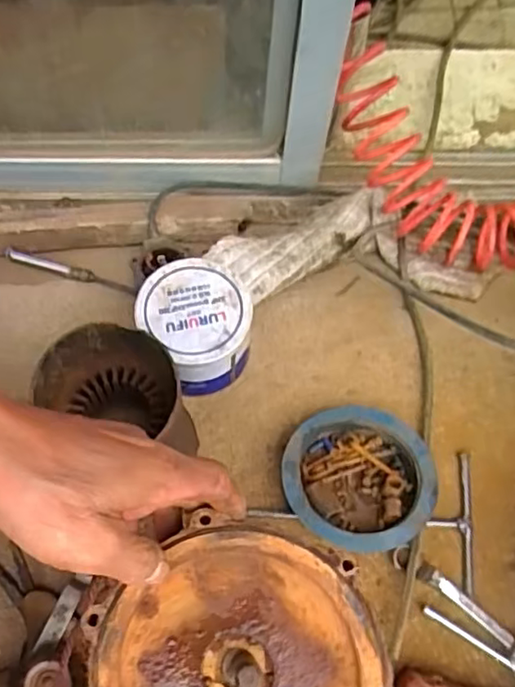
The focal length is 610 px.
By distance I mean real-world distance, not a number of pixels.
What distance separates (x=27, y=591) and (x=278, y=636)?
1.239 feet

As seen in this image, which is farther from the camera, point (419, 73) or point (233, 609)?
point (419, 73)

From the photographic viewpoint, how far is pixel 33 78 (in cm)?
72.9

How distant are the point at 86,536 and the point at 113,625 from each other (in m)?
0.087

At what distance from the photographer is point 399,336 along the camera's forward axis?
722mm

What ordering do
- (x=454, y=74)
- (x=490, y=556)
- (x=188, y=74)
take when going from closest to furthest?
(x=490, y=556), (x=188, y=74), (x=454, y=74)

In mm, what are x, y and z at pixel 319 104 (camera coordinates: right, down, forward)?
(60, -250, 723)

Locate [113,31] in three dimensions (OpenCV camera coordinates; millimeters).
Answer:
(-154, -315, 670)

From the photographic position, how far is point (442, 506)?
646mm

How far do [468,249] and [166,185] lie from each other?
386mm

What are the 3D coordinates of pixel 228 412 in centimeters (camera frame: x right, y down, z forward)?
(-3.6, 8.2, 68.5)

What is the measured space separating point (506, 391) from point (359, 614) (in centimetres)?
46.3

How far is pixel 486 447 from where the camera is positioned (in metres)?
0.678

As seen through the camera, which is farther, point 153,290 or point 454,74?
point 454,74

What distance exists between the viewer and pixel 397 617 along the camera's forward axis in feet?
1.950

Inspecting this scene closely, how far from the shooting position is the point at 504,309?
30.11 inches

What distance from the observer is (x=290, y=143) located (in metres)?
0.769

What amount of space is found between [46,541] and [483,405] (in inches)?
22.55

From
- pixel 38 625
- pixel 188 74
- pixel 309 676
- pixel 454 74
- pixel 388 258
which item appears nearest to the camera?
pixel 309 676

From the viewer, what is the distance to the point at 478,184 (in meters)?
0.860

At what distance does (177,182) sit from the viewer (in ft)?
2.684

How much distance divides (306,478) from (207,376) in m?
0.149

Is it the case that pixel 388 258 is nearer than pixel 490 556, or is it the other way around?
pixel 490 556
